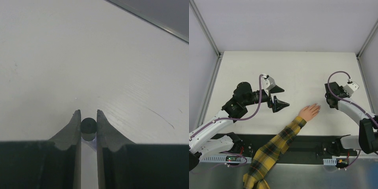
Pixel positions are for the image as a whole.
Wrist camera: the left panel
Along the viewing direction, how far away is the dark cap located at (88, 126)?
1) 231 mm 2) 464 mm 3) 115 mm 4) 931 mm
Answer: 3) 115 mm
the depth at the surface at (164, 59)?
1) 125 mm 2) 61 mm 3) 257 mm 4) 30 mm
Answer: 3) 257 mm
Determine whether the surface at (68, 31) or the surface at (103, 110) is closer to the camera.
1) the surface at (68, 31) 2) the surface at (103, 110)
Answer: 2) the surface at (103, 110)
How far into the scene is the surface at (116, 109), counting from the camera?
1) 236 mm 2) 405 mm
Answer: 1) 236 mm
